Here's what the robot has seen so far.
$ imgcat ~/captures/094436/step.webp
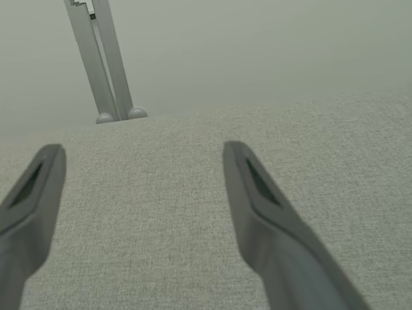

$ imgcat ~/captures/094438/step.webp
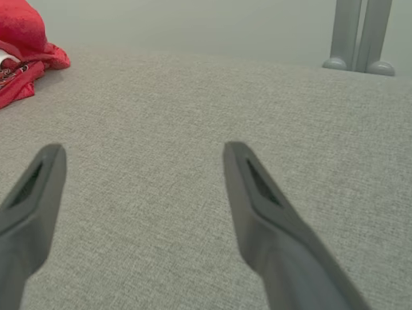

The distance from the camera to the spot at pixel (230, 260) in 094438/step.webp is 22.3 centimetres.
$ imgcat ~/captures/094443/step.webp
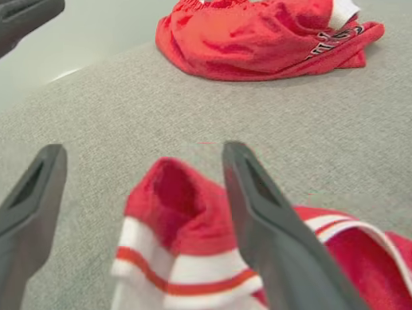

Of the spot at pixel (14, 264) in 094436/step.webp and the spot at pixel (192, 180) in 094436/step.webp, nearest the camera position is the spot at pixel (14, 264) in 094436/step.webp.
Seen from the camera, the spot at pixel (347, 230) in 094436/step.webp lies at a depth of 28.3 centimetres.
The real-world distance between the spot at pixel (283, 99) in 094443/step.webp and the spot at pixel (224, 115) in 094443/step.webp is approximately 5.1 centimetres.
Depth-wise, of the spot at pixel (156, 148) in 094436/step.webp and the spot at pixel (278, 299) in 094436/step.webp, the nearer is the spot at pixel (278, 299) in 094436/step.webp.
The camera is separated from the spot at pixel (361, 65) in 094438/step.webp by 70.2 centimetres.
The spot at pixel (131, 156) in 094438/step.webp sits 29.6 centimetres from the camera.
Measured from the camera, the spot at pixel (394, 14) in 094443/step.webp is 46.1 centimetres away.
